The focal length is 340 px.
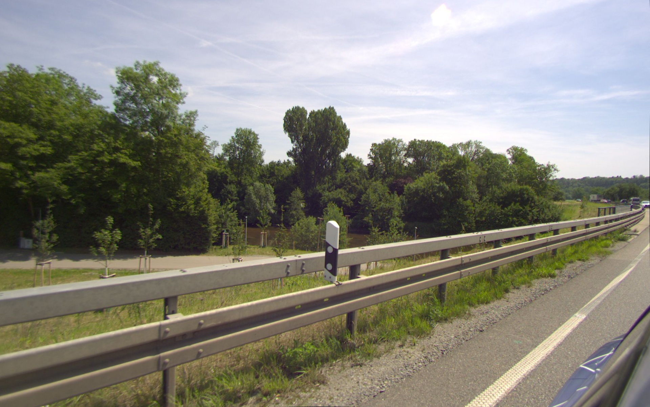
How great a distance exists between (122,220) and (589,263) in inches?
1587

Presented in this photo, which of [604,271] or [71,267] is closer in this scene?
[604,271]

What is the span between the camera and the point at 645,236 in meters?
14.8

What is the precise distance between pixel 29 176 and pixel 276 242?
1055 inches

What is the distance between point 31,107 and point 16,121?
2.05 m

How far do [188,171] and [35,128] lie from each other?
1460 cm

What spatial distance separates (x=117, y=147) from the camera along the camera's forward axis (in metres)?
35.5

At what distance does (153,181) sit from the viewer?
33978mm

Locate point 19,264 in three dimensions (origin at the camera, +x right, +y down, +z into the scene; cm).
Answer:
(-2507, 516, 2794)

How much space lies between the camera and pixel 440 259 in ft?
60.3

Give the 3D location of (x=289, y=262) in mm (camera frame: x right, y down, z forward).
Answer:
(-3159, 6151, 34105)

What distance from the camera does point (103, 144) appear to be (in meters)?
34.6

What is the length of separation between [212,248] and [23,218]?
60.1ft

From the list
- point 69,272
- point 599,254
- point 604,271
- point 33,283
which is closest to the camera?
point 604,271

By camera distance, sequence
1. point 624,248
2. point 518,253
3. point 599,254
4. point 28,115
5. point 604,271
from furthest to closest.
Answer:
1. point 28,115
2. point 624,248
3. point 599,254
4. point 604,271
5. point 518,253

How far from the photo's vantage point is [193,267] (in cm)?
3065

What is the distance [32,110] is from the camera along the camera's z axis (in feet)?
104

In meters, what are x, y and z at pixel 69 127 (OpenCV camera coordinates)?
(-26.45, -7.26, 35.34)

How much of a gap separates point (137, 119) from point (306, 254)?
2248 centimetres

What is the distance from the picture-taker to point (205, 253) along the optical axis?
35694 mm

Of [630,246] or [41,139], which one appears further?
[41,139]

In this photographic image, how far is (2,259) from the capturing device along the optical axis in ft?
94.3

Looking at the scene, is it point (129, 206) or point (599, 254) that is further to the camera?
point (129, 206)
